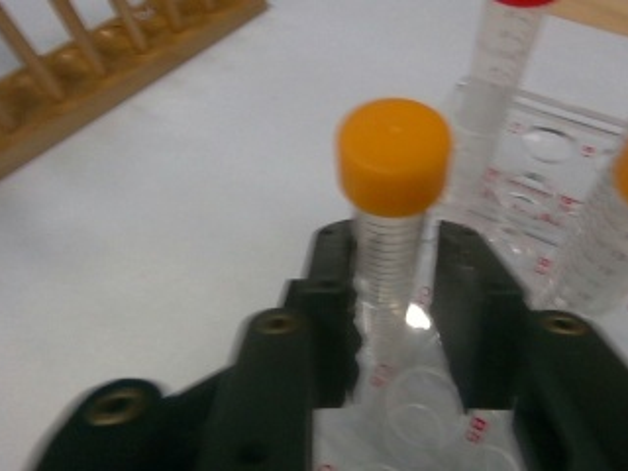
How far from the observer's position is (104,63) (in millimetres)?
278

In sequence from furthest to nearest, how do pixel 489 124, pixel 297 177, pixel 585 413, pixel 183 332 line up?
pixel 297 177
pixel 183 332
pixel 489 124
pixel 585 413

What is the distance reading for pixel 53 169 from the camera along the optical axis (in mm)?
259

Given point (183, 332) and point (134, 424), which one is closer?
point (134, 424)

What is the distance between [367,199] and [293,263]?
0.13 m

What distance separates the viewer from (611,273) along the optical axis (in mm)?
91

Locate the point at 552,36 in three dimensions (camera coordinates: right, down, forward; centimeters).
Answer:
(16.4, -13.8, 27.9)

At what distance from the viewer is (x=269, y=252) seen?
20.9 centimetres

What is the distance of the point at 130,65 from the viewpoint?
283 mm

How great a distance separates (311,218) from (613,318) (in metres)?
0.14

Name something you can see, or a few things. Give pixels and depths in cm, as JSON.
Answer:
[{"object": "rack", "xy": [528, 197], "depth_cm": 20.7}]

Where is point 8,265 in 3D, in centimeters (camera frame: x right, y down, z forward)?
(-15.0, 1.5, 22.4)

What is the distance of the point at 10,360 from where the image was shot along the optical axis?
19.4cm

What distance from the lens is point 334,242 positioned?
0.09 m

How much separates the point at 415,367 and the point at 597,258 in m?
0.09

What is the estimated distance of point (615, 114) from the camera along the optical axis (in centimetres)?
23.2

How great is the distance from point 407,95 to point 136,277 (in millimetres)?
186

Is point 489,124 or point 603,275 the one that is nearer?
point 603,275
